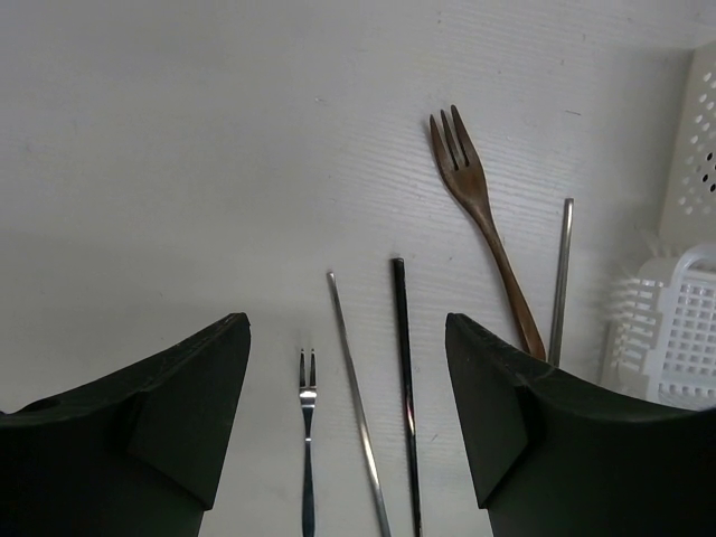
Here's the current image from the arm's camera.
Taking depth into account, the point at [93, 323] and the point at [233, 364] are 0.152 m apart.
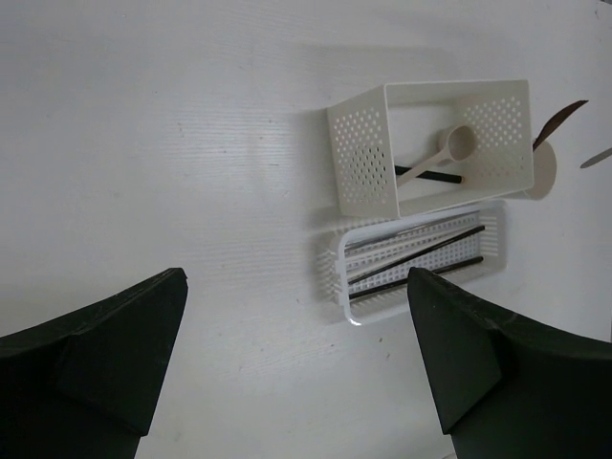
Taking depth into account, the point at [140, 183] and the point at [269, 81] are 0.160 m apart.
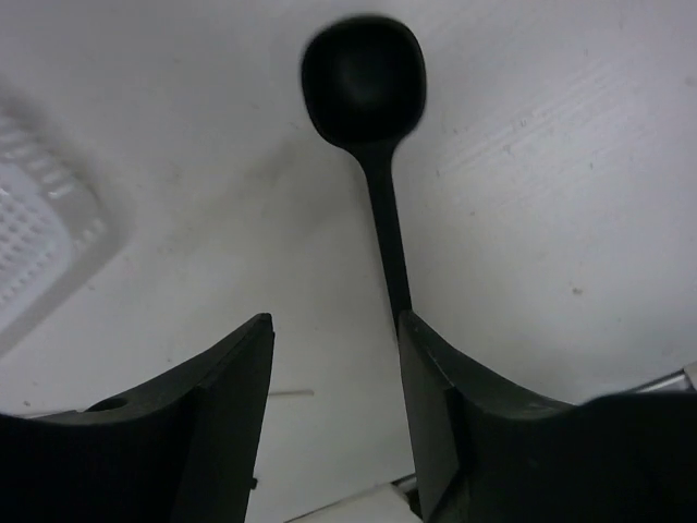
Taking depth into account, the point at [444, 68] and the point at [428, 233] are 0.075 m apart.
